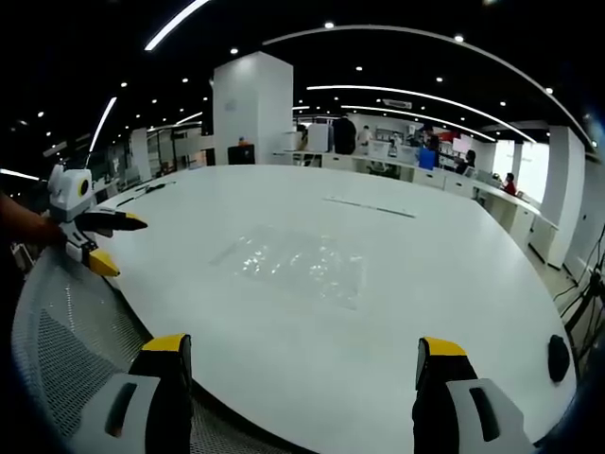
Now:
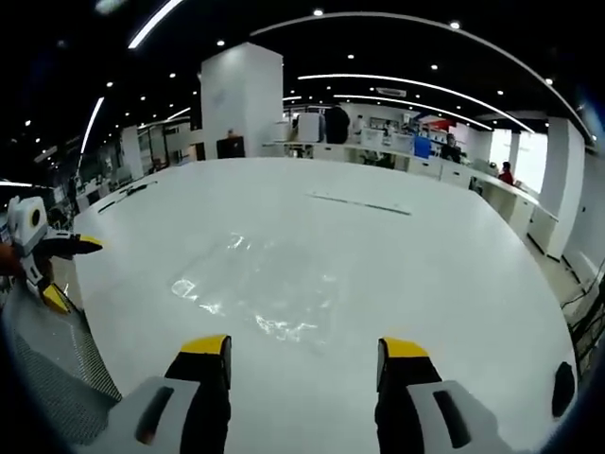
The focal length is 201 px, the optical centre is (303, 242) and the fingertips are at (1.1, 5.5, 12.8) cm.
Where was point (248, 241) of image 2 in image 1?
[273, 235]
